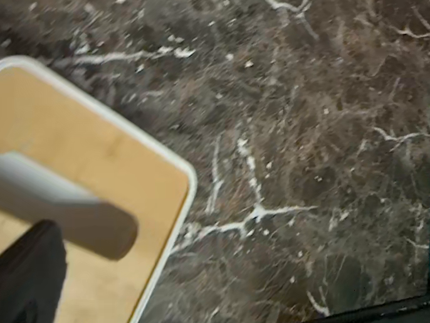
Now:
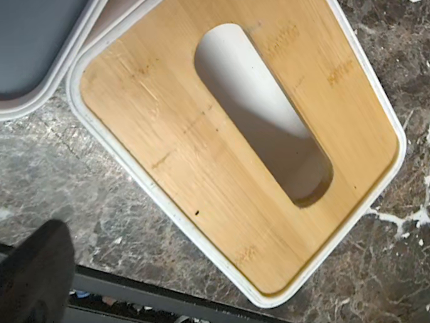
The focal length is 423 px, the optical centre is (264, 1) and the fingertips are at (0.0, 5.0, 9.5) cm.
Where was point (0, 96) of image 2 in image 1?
out of view
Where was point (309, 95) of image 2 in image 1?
[93, 174]
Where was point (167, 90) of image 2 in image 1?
out of view
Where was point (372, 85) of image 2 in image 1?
[145, 143]
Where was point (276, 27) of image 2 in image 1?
[44, 139]
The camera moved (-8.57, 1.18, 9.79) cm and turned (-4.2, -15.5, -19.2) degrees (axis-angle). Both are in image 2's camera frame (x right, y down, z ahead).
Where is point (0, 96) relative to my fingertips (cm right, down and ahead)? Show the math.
Same point in image 1: out of view, so can't triangulate
Depth ≈ 16.3 cm
Right of the camera ≈ -10.2 cm
Down from the camera ≈ 3.5 cm
From the fingertips = (right, down, depth) - fingertips = (-10.2, 3.5, 16.3) - (0.0, 5.0, 9.5) = (-10.2, -1.5, 6.8) cm
Would the fingertips close on that exact spot? no
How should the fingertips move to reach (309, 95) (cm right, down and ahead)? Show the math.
Same point in image 1: (93, 174)
Lens distortion: small
Corrected for the turn = (93, 174) rotated by (4.2, 15.5, 19.2) degrees = (179, 86)
Shift in x = 179 - 309 = -130 px
Pixels from centre = 179 - 264 = -85 px
Depth = (focal length × move right - pixels from centre × move ahead) / shift = (423 × (-8.57) - (-85) × 9.79) / (-130) = (-3625.11 - (-832.15)) / (-130) = -2792.96 / (-130) = 21.5 cm
Right of the camera ≈ 2.3 cm
Down from the camera ≈ 4.5 cm
From the fingertips = (right, down, depth) - fingertips = (2.3, 4.5, 21.5) - (0.0, 5.0, 9.5) = (2.3, -0.5, 12.0) cm
Would the fingertips close on that exact spot? no
